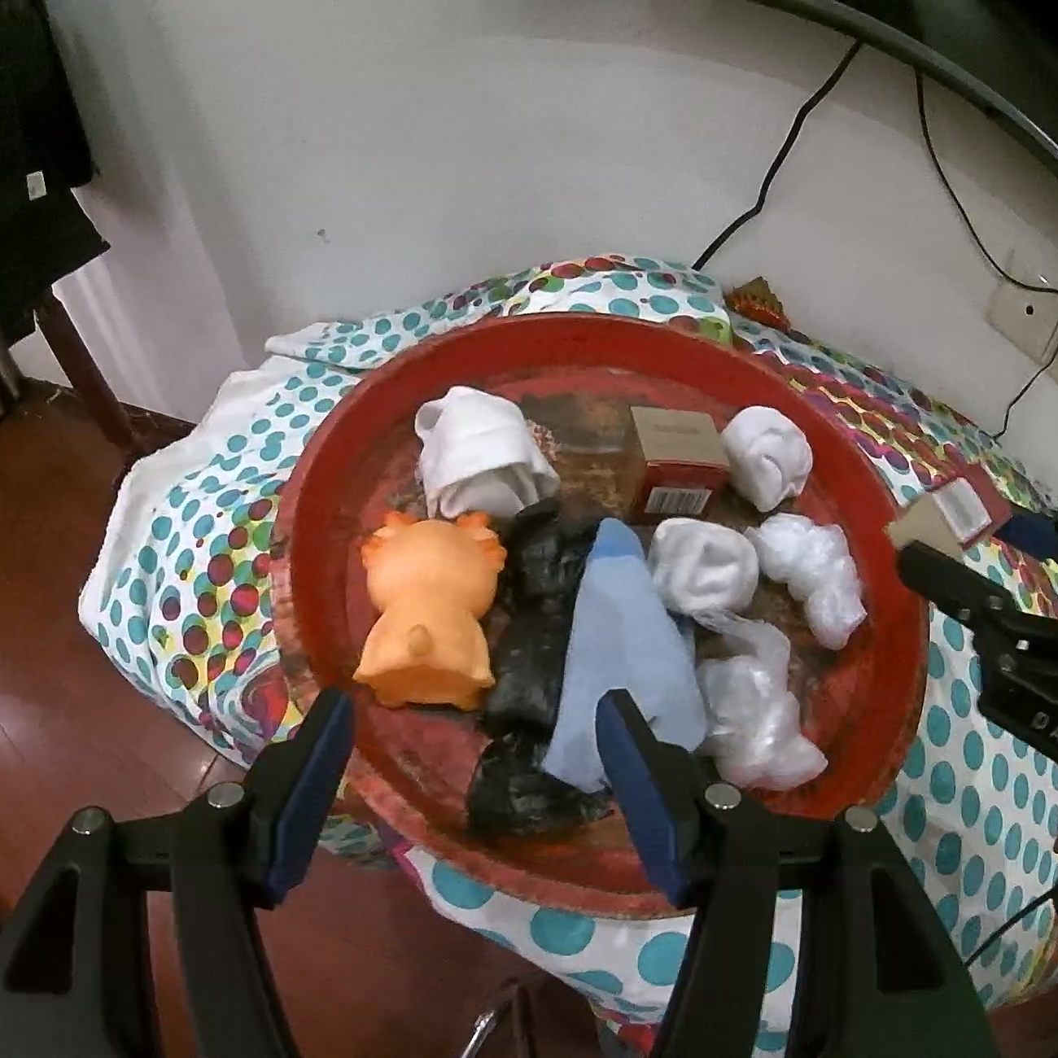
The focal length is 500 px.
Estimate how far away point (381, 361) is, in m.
0.518
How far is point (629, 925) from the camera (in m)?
0.146
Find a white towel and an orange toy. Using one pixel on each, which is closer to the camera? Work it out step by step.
White towel: at (479, 461), depth ≈ 20.5 cm
Orange toy: at (434, 574), depth ≈ 18.4 cm
Comparison: 18.4 < 20.5
Answer: orange toy
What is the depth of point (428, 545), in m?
0.189
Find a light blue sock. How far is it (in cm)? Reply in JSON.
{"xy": [624, 640], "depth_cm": 15.6}
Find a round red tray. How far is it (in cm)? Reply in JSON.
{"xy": [574, 369], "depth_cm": 31.2}
